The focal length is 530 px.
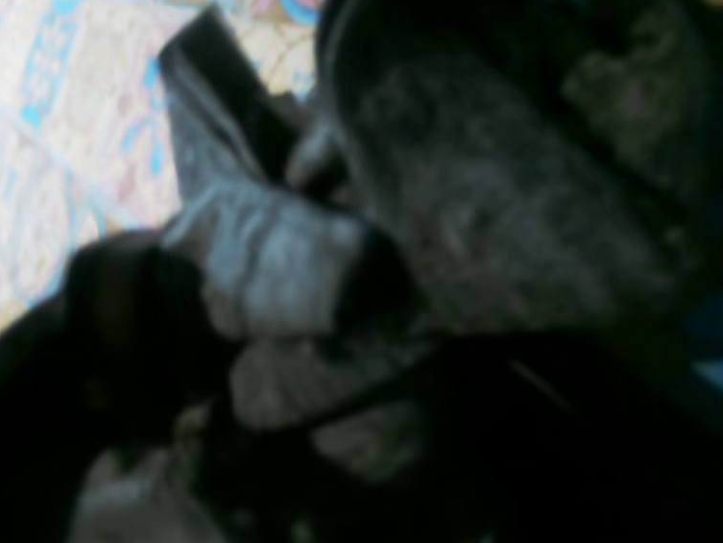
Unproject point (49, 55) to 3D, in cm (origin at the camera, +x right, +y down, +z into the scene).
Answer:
(-16.8, -11.6, 26.6)

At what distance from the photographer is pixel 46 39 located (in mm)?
273

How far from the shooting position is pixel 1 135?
0.985 ft

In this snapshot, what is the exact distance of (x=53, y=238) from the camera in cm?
23.4

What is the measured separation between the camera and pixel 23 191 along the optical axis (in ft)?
0.88

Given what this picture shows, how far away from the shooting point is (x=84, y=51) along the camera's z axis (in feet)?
0.78

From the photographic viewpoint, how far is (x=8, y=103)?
0.984 feet

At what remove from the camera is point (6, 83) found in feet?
1.01

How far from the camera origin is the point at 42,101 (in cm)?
26.4

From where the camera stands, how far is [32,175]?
0.26 meters
